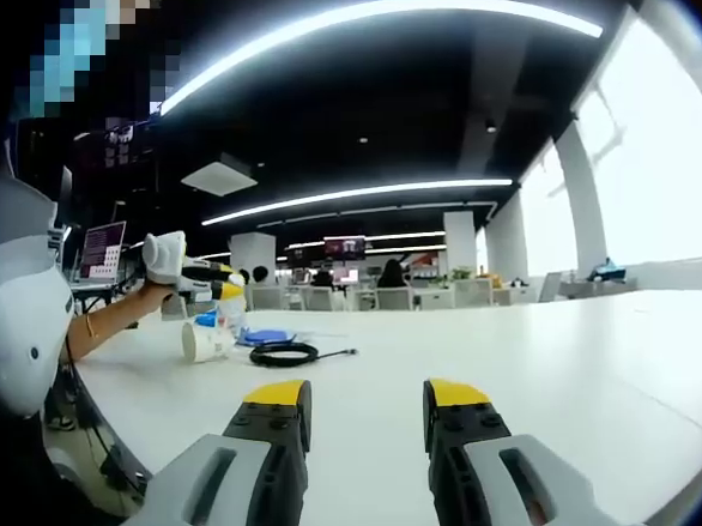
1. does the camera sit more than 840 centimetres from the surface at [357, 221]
No
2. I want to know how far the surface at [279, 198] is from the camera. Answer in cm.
478.7 centimetres
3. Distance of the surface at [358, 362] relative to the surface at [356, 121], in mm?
3163 millimetres
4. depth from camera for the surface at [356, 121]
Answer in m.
2.895 metres
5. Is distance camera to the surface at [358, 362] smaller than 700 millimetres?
Yes
